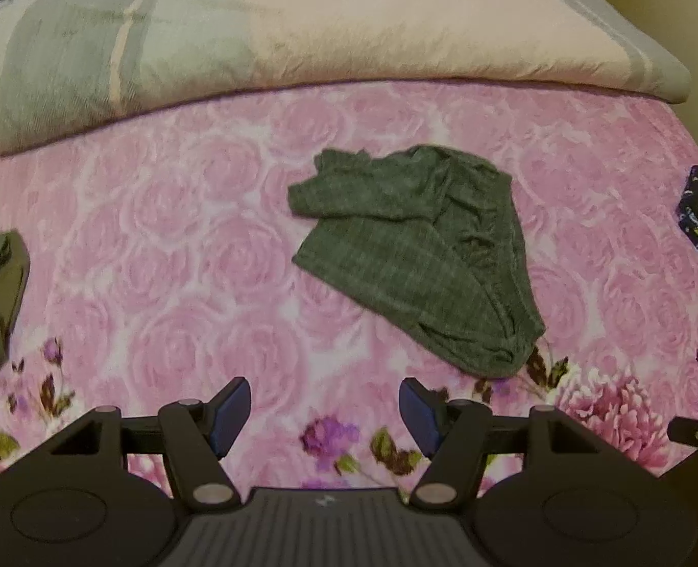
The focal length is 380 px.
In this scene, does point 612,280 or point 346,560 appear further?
point 612,280

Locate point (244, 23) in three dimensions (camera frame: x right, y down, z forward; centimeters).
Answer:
(-18.6, -49.2, 57.4)

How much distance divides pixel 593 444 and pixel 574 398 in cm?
41.4

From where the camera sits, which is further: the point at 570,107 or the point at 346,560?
the point at 570,107

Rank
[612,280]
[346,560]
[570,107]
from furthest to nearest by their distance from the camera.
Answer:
[570,107] → [612,280] → [346,560]

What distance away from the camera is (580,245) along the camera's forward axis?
1.623 ft

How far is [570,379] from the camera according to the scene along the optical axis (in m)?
0.409

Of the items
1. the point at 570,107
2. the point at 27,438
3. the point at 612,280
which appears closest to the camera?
the point at 27,438

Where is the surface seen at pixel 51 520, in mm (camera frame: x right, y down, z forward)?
(-49, 40, 39)

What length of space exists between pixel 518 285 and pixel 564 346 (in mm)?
103

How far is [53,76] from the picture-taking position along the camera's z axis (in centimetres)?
49.6

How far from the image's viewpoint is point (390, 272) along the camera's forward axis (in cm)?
45.6

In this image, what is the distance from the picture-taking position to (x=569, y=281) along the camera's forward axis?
0.468 m

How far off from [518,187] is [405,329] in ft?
0.996

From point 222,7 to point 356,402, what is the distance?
0.772 m

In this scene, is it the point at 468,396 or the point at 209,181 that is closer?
the point at 468,396

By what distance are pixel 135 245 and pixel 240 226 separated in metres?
0.159

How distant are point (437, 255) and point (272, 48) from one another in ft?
1.505

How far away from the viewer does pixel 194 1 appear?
0.611 metres

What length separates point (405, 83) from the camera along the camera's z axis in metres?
0.631

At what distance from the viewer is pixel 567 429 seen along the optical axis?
0.079 m

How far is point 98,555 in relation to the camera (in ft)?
0.118

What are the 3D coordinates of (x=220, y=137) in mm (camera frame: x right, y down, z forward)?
(-206, -241, 564)
